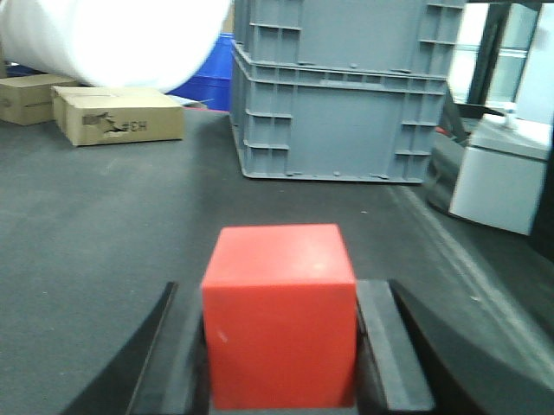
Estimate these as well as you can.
- Now find how far pixel (183, 231) is from the stacked grey crates at (337, 95). I need it in cm. (Use "NOT_FOUND" if it's out of view.)
- Around 39.8 cm.
- Would the cardboard box at (121, 116) be more than 200 cm from the camera in this shot? True or false? (Use "NOT_FOUND" if it's out of view.)
- False.
- How far would I have to move to get from pixel (409, 239) to pixel (98, 100) in a straight line, in cm?
- Around 75.7 cm.
- If I'm looking through this camera, how far away is the dark grey mat at (104, 225), in cm? (Use "NOT_FOUND" if it's out of view.)
- Around 64.8 cm.
